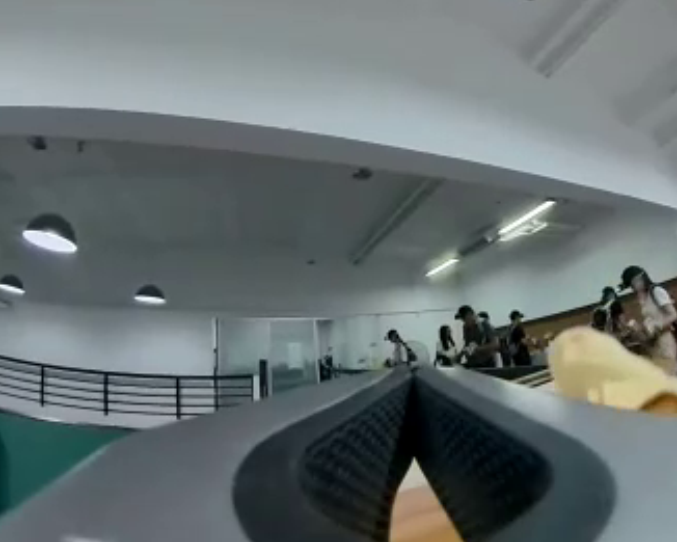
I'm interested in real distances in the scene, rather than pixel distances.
Going straight from point (x=619, y=94) to point (x=634, y=254) covers 2.5 meters.
Seen from the camera, point (x=383, y=239) lies at a depth of 5.0 meters.
From where the picture was taken, point (x=619, y=94) is about 2.2 meters away.
Between point (x=482, y=34) and point (x=634, y=254), the nearer to the camera turns out to be point (x=482, y=34).
The distance from the camera to point (x=659, y=264) comes out to 3.0 meters.
In this image, the depth of point (x=648, y=127) is roughly 2.5 meters.
In this image, the depth of point (x=291, y=65) is roughly 1.4 meters.
